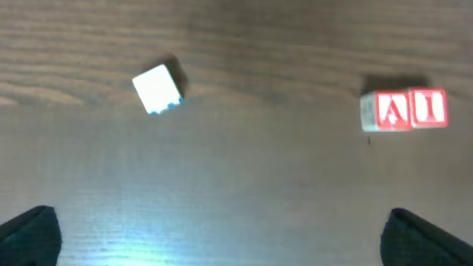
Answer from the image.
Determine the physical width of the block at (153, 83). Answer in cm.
3.1 centimeters
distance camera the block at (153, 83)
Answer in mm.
286 millimeters
